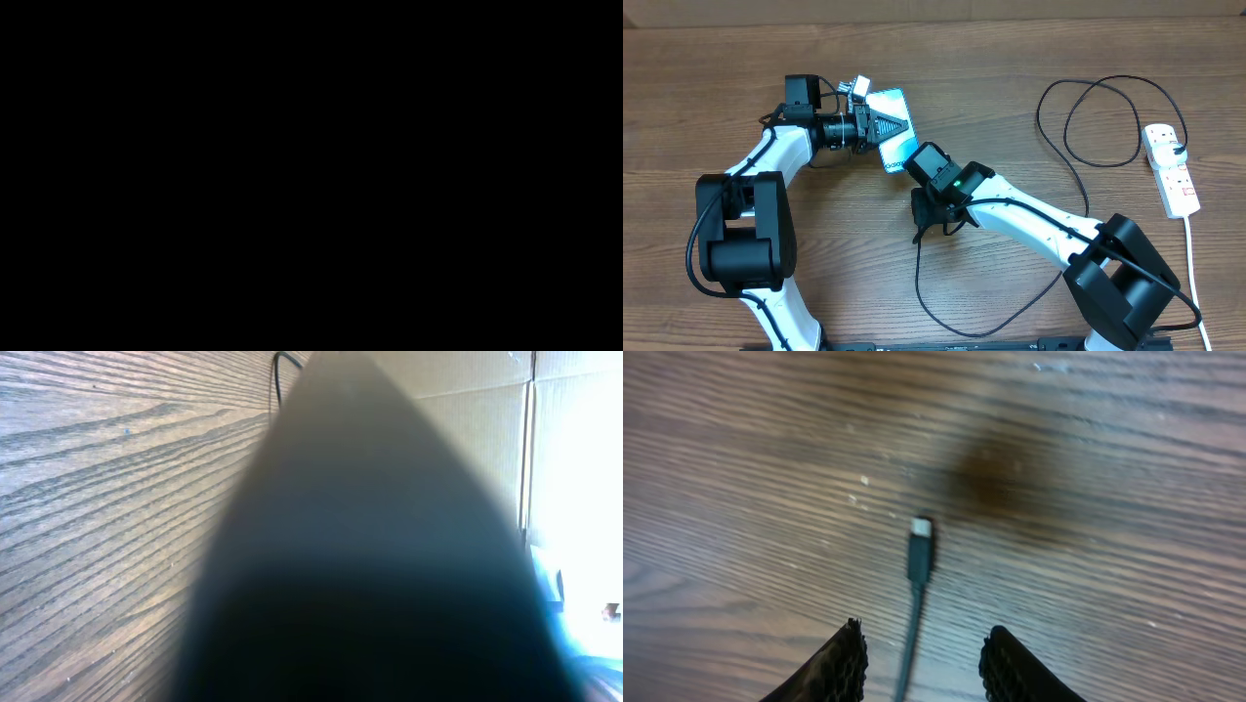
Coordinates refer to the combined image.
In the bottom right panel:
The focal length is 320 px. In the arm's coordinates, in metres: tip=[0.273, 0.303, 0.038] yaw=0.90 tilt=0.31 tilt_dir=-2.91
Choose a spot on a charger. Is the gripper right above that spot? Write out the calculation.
Charger: pixel (916, 593)
Where the gripper would land: (957, 580)
Error right in the picture: about -0.019 m
Error up in the picture: about -0.007 m
Picture right, in the arm's axes = (cos(yaw), sin(yaw)) = (cos(0.90), sin(0.90)) = (0.622, 0.783)
Picture up, in the arm's axes = (-sin(yaw), cos(yaw)) = (-0.783, 0.622)
Move = error right * picture right + error up * picture up = -0.019 * (0.622, 0.783) + (-0.007) * (-0.783, 0.622) = (-0.006, -0.019) m
Target = tip + move = (0.273, 0.303) + (-0.006, -0.019) = (0.267, 0.284) m
Length of the move = sqrt((-0.006)^2 + (-0.019)^2) = 0.01992 m
Lined up (within 0.02 m)? 0.01992 < 0.02, so yes
